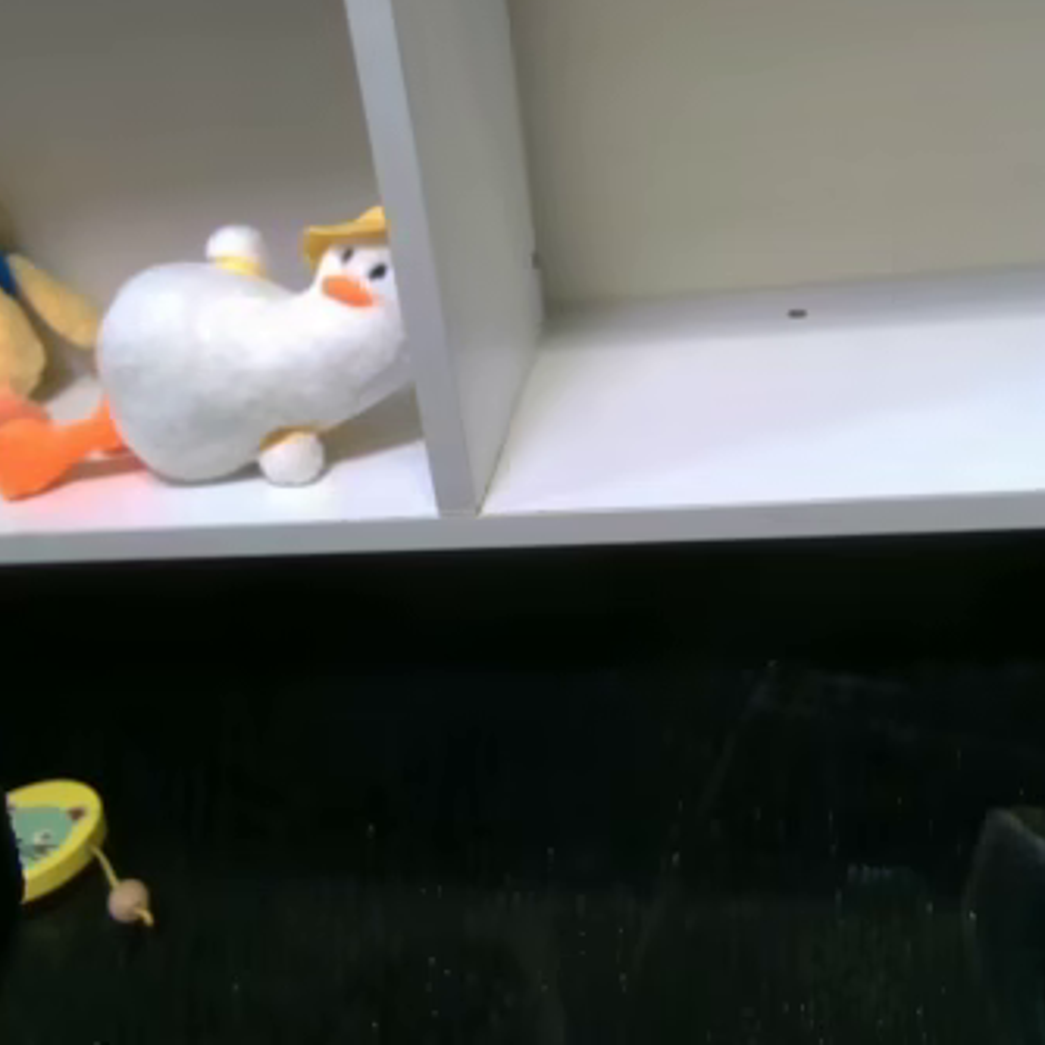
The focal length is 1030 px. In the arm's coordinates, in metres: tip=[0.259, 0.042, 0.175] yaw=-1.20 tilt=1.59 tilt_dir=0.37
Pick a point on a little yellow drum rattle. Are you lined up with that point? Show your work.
Little yellow drum rattle: at (54, 808)
Where the gripper would land if lowered straight down: below the picture
Error right in the picture ≈ -0.181 m
Error up in the picture ≈ 0.179 m
Picture right, in the arm's axes = (cos(yaw), sin(yaw)) = (cos(-1.20), sin(-1.20)) = (0.362, -0.932)
Picture up, in the arm's axes = (-sin(yaw), cos(yaw)) = (0.932, 0.362)
Move = error right × picture right + error up × picture up = -0.181 × (0.362, -0.932) + 0.179 × (0.932, 0.362) = (0.101, 0.233) m
Goal = tip + move = (0.259, 0.042) + (0.101, 0.233) = (0.360, 0.275) m
Length of the move = √(0.101² + 0.233²) = 0.254 m
Lined up (within 0.02 m)? 0.254 ≥ 0.02, so no
